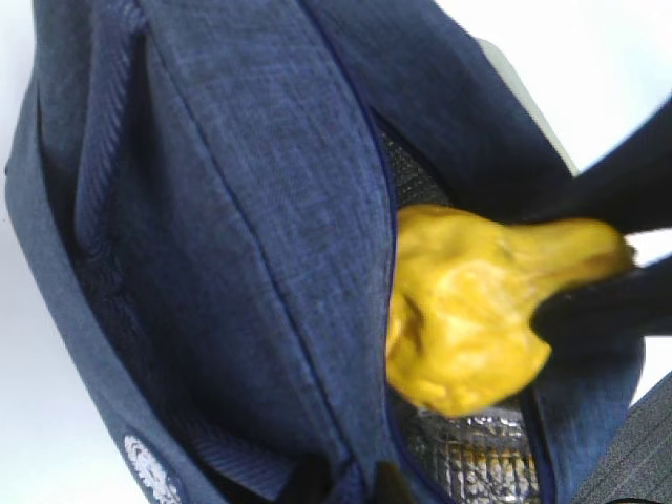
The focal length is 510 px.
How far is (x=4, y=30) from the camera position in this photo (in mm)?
297

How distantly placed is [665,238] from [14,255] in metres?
0.462

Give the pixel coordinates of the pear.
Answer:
(473,315)

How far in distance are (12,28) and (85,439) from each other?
0.766 ft

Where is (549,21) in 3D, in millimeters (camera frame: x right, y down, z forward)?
(174, -174, 426)

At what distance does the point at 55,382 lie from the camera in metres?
0.274

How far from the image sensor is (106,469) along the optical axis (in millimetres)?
275

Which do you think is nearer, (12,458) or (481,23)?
(12,458)

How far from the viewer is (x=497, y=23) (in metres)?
0.405

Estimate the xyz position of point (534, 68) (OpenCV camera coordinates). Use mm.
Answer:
(157, -131, 410)

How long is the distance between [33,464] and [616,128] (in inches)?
18.24

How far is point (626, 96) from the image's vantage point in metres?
0.436

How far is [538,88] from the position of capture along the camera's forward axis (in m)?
0.407

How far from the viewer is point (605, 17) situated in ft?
1.469

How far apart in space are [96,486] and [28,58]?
0.786ft

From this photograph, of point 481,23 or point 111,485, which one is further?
point 481,23

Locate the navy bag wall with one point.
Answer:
(210, 231)

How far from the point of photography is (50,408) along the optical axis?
0.891 ft
